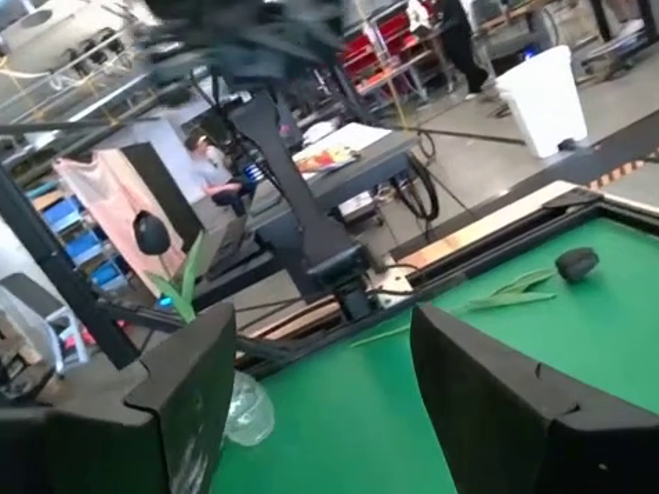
Q: How far am I from the broad green leaf near (189, 272), measured at the fingertips? Report lengths in centimeters. Leave out the unit.
A: 39.9
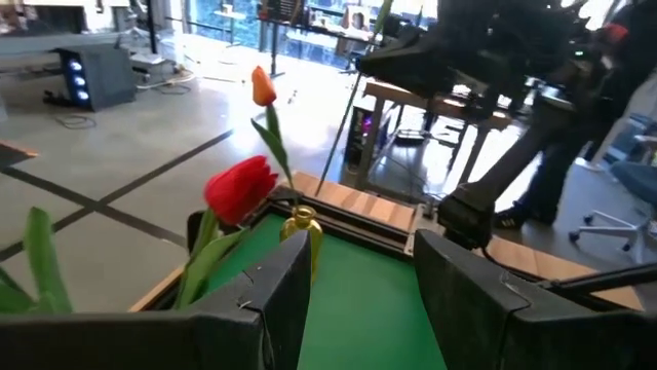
Q: How far am I from the leaf near (37, 237), measured at the fingertips? Report lengths in centimeters. Leave out the unit.
A: 19.0
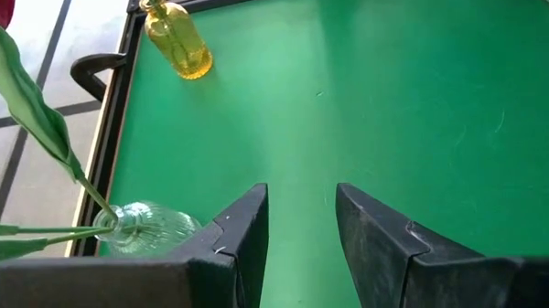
Q: How far am I from the leaf near (38, 119), measured at the fingertips? Report lengths in centimeters. Leave out the unit.
A: 15.9
